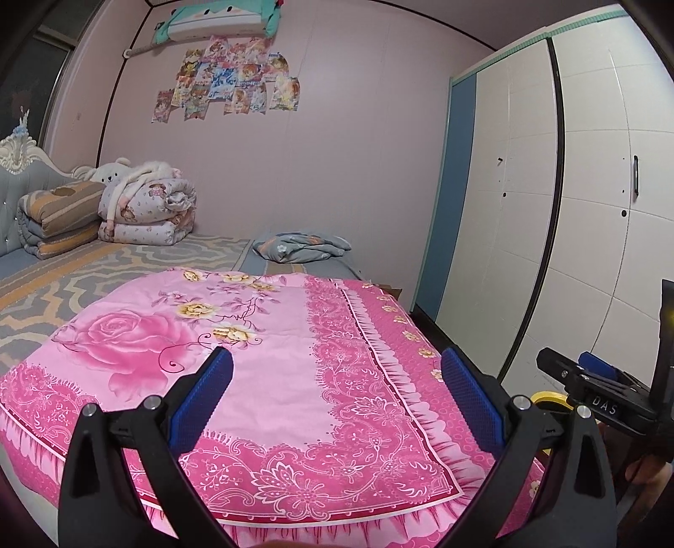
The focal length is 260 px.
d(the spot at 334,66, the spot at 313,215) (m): 1.20
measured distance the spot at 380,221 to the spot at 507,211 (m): 0.98
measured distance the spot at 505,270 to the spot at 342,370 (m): 1.07
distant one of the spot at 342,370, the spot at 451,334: spot at 451,334
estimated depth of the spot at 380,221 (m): 1.91
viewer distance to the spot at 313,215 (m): 1.84
